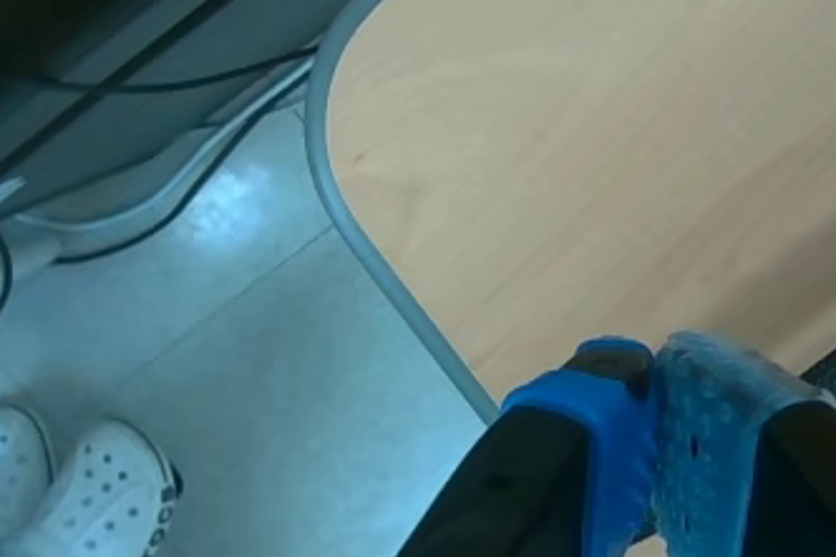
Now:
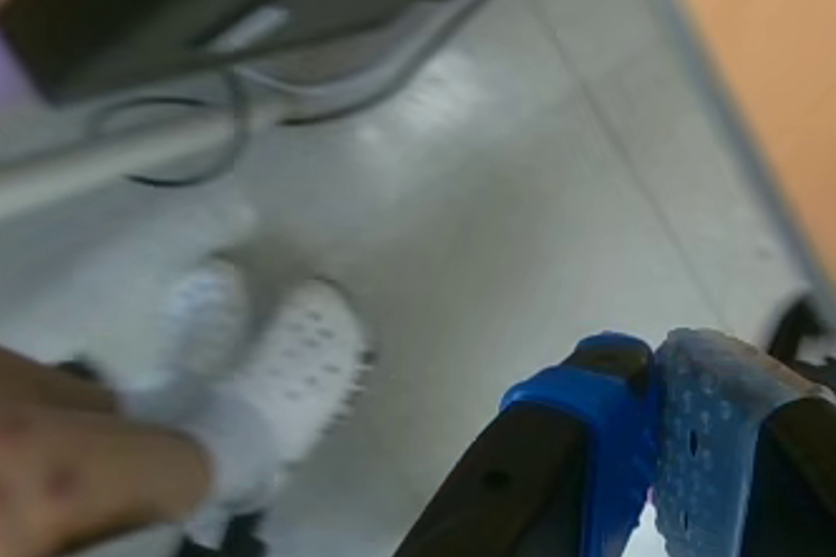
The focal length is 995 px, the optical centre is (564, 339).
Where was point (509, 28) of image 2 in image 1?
[280, 150]
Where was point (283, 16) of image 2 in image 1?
[21, 184]
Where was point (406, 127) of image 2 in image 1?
[187, 253]
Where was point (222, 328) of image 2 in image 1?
[11, 482]
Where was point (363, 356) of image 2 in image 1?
[165, 493]
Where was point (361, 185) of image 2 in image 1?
[146, 317]
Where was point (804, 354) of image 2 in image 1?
hidden
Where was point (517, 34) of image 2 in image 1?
[289, 155]
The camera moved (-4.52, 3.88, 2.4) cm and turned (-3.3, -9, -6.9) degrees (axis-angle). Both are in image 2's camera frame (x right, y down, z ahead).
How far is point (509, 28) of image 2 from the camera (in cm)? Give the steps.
Match in image 1: (280, 150)
Lens distortion: small
With the camera's turn undone = (280, 150) rotated by (3.3, 9, 6.9) degrees = (468, 73)
Parallax in y = 73 - 28 = 45 px
Pixels from centre = 73 - 339 = -266 px
Depth = (focal length * move down - pixels from centre * move ahead) / parallax = (995 * 3.88 - (-266) * 2.4) / 45 = (3860.6 - (-638.4)) / 45 = 4499 / 45 = 100.0 cm
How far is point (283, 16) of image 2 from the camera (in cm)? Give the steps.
Match in image 1: (21, 184)
Lens distortion: small
With the camera's turn undone = (21, 184) rotated by (3.3, 9, 6.9) degrees = (228, 85)
Parallax in y = 85 - 16 = 69 px
Pixels from centre = 85 - 339 = -254 px
Depth = (focal length * move down - pixels from centre * move ahead) / parallax = (995 * 3.88 - (-254) * 2.4) / 69 = (3860.6 - (-609.6)) / 69 = 4470.2 / 69 = 64.8 cm
